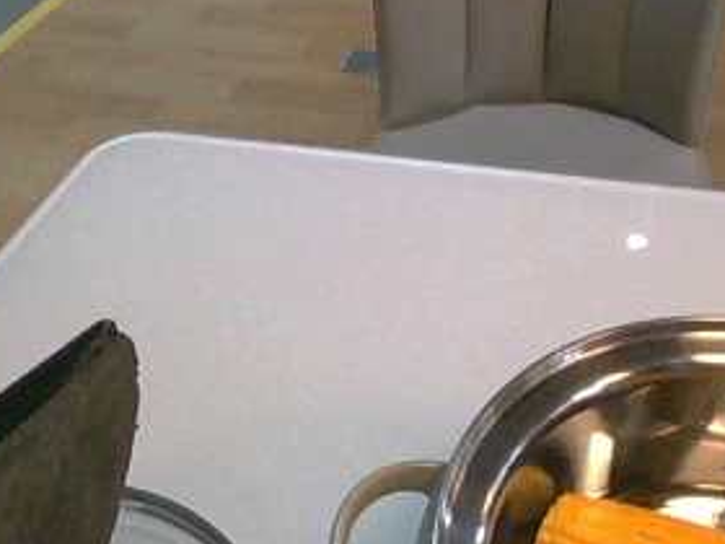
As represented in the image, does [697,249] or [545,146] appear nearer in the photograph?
[697,249]

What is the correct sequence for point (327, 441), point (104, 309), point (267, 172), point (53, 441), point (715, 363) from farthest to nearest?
1. point (267, 172)
2. point (104, 309)
3. point (327, 441)
4. point (715, 363)
5. point (53, 441)

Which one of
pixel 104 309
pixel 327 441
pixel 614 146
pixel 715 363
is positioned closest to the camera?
pixel 715 363

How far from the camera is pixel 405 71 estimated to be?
1401 millimetres

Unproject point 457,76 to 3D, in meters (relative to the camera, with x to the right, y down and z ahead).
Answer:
(0.135, -0.279, 1.455)

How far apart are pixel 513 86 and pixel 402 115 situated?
17.4 centimetres

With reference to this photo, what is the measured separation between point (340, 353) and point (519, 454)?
0.264 m

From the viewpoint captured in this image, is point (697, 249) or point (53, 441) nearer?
point (53, 441)

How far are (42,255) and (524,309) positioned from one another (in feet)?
1.097

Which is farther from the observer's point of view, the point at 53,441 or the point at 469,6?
the point at 469,6

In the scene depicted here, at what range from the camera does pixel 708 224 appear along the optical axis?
73.9 centimetres

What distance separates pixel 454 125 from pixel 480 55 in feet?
0.365

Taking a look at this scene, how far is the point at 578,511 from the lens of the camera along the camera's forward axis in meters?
0.427

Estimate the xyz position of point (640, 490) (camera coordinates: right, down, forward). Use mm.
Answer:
(121, 94, 452)

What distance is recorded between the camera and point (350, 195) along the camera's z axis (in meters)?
0.789

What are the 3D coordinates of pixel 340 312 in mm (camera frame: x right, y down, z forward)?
(-13, 25, 684)

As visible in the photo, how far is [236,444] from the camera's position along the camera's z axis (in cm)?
59.4

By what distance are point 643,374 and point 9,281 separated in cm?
45.9

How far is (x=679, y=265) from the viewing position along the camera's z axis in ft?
2.307

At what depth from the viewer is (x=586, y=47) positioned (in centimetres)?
140.8

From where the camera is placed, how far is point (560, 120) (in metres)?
1.430

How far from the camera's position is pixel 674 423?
43.9cm

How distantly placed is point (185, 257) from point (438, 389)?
0.713 ft
